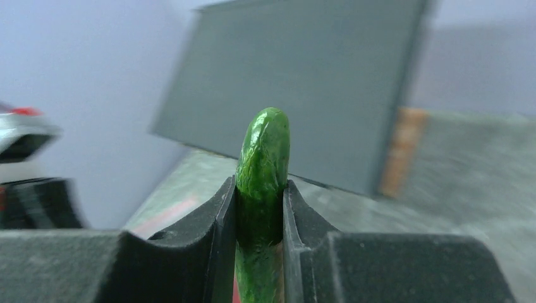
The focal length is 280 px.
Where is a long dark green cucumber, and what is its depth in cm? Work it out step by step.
Location: (263, 161)
Edges: (237, 204), (281, 206)
Apparent size = sqrt((281 - 237)^2 + (206 - 204)^2) = 44 px
Real size: about 1.7 cm
Depth = focal length * real size / apparent size = 280 * 1.7 / 44 = 10.8 cm
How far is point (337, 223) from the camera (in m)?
0.515
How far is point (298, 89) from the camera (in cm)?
36.8
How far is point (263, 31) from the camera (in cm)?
44.3
